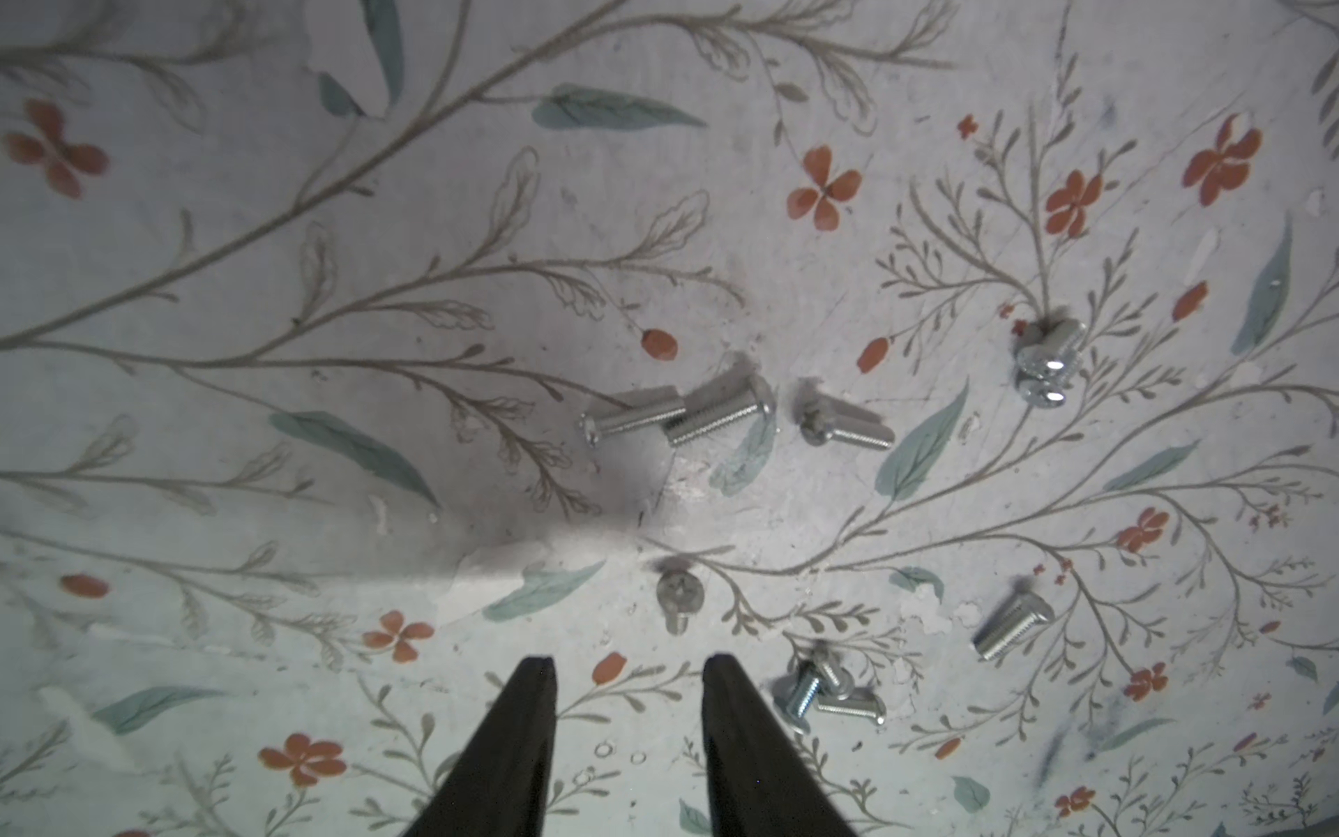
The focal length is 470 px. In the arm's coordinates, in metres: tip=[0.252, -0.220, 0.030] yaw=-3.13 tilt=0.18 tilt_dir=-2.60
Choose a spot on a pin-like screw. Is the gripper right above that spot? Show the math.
Pin-like screw: at (662, 411)
Where the gripper would land: (623, 593)
Offset right in the picture ≈ 0.010 m
Offset up in the picture ≈ 0.045 m
Picture right, in the arm's axes = (cos(yaw), sin(yaw)) = (cos(-3.13), sin(-3.13)) = (-1.000, -0.012)
Picture up, in the arm's axes = (-sin(yaw), cos(yaw)) = (0.012, -1.000)
Move = offset right × picture right + offset up × picture up = 0.010 × (-1.000, -0.012) + 0.045 × (0.012, -1.000) = (-0.009, -0.045) m
New position = tip + move = (0.252, -0.220) + (-0.009, -0.045) = (0.243, -0.265) m
Length of the move = √((-0.009)² + (-0.045)²) = 0.046 m
Lined up (within 0.02 m)? 0.046 ≥ 0.02, so no
